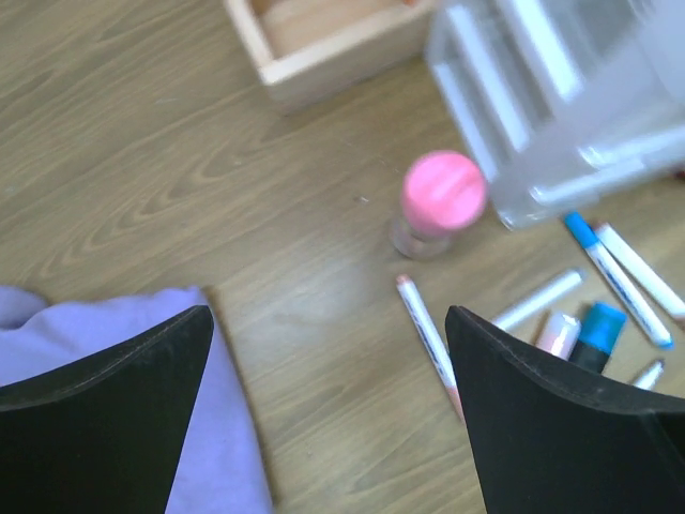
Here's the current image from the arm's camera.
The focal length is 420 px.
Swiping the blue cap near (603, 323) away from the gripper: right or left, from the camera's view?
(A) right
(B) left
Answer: A
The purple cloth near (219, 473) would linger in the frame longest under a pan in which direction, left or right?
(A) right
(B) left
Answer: B
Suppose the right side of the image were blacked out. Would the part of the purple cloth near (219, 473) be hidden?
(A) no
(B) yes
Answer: A
